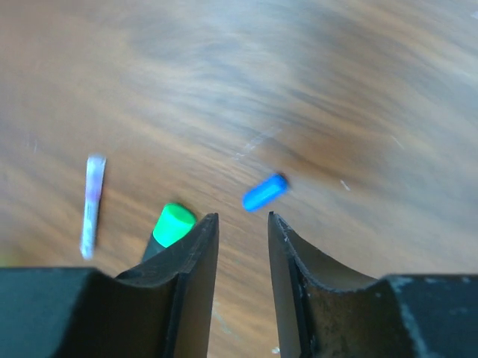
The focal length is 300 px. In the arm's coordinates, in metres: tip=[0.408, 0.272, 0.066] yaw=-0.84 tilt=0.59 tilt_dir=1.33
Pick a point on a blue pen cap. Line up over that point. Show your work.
Blue pen cap: at (274, 186)
Spot straight below the gripper: (267, 186)
Error right in the image ≈ 0.005 m
Error up in the image ≈ 0.001 m
Image right, in the arm's axes = (cos(yaw), sin(yaw)) = (cos(-0.84), sin(-0.84)) = (0.667, -0.745)
Image up, in the arm's axes = (-sin(yaw), cos(yaw)) = (0.745, 0.667)
Move = error right × image right + error up × image up = 0.005 × (0.667, -0.745) + 0.001 × (0.745, 0.667) = (0.004, -0.003) m
New position = tip + move = (0.408, 0.272) + (0.004, -0.003) = (0.412, 0.269) m
Length of the move = √(0.004² + (-0.003)²) = 0.005 m
Lined up to begin with (within 0.02 m)? 0.005 < 0.02, so yes
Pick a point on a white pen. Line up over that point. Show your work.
White pen: at (97, 162)
Spot straight below the gripper: (267, 186)
Error right in the image ≈ -0.142 m
Error up in the image ≈ -0.001 m
Image right, in the arm's axes = (cos(yaw), sin(yaw)) = (cos(-0.84), sin(-0.84)) = (0.667, -0.745)
Image up, in the arm's axes = (-sin(yaw), cos(yaw)) = (0.745, 0.667)
Move = error right × image right + error up × image up = -0.142 × (0.667, -0.745) + (-0.001) × (0.745, 0.667) = (-0.095, 0.105) m
New position = tip + move = (0.408, 0.272) + (-0.095, 0.105) = (0.313, 0.377) m
Length of the move = √((-0.095)² + 0.105²) = 0.142 m
Lined up to begin with (within 0.02 m)? 0.142 ≥ 0.02, so no
